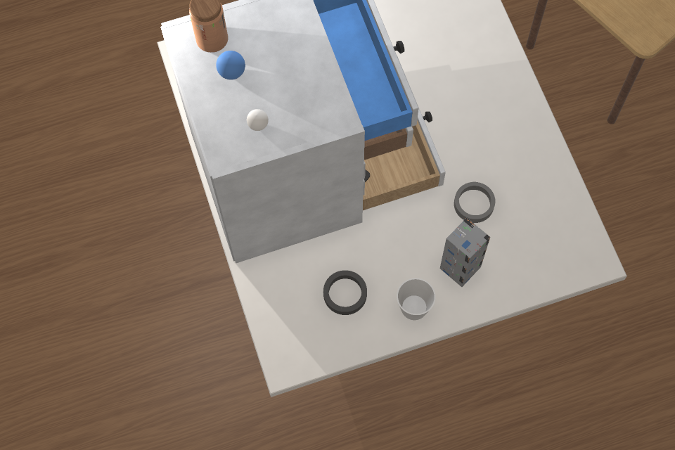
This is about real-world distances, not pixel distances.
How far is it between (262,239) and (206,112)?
0.42 m

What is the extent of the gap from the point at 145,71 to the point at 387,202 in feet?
4.87

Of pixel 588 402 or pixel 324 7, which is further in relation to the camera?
pixel 588 402

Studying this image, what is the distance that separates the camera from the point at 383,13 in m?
2.93

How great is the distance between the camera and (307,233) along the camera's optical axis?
266.5 cm

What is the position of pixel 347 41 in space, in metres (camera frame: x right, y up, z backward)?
(0.022, 0.391, -2.452)

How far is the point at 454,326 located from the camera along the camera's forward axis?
2624 millimetres

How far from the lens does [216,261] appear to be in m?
3.64

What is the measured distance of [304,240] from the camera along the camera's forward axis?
270.0cm

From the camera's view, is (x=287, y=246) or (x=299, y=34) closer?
(x=299, y=34)

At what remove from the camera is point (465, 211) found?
2703mm

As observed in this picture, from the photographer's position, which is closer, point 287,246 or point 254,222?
point 254,222

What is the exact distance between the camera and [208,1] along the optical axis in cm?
223.3

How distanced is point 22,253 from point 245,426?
91.5 centimetres

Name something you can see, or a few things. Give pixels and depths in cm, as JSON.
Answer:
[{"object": "box", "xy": [464, 252], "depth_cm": 248.3}]

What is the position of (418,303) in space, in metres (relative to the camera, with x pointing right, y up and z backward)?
(0.187, -0.180, -2.642)

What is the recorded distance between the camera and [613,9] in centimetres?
343.7

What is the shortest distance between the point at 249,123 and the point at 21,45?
6.461 feet
